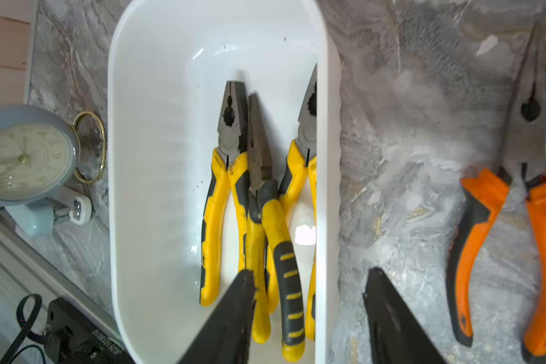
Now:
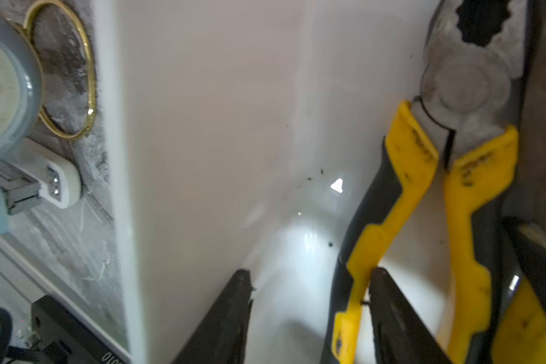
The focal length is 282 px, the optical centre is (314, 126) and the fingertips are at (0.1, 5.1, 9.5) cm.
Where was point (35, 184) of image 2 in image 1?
[67, 208]
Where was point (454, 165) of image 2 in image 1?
[229, 168]
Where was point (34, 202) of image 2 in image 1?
[66, 219]
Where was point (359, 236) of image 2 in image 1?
[206, 203]
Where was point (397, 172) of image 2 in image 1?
[217, 177]
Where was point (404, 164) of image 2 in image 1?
[218, 174]
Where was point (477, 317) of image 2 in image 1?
[243, 227]
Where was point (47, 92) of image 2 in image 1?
[79, 158]
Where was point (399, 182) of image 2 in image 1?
[217, 181]
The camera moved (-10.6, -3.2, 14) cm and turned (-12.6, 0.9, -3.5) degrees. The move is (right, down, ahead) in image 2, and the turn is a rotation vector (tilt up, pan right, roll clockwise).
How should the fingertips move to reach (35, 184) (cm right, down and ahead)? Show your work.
In image 1: (67, 208)
Lens distortion: small, but non-square pixels can throw off triangulation
Depth by eye: about 16.6 cm
Right of the camera: about -16.4 cm
Down from the camera: about 3.2 cm
From the fingertips = (right, down, depth) - fingertips = (-16.4, 3.2, 16.6) - (0.1, 5.1, 9.5) = (-16.5, -1.9, 7.1) cm
Between the fingers? no
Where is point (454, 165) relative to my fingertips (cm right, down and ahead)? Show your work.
In image 1: (229, 168)
Lens distortion: small
With the camera's turn undone = (229, 168) rotated by (12.6, -0.9, 3.5) degrees = (224, 100)
Disparity in x = 224 - 454 = -230 px
Pixels from centre = 224 - 314 = -90 px
Depth = (focal length * move right - pixels from centre * move ahead) / disparity = (282 * (-10.6) - (-90) * 14) / (-230) = (-2989.2 - (-1260)) / (-230) = -1729.2 / (-230) = 7.5 cm
Right of the camera = (x - centre x) * depth / focal length = (454 - 314) * 7.5 / 282 = 3.7 cm
Down from the camera = (y - centre y) * depth / focal length = (165 - 126) * 7.5 / 282 = 1.0 cm
From the fingertips = (right, down, depth) - fingertips = (3.7, 1.0, 7.5) - (0.1, 5.1, 9.5) = (3.6, -4.1, -2.0) cm
Between the fingers? no
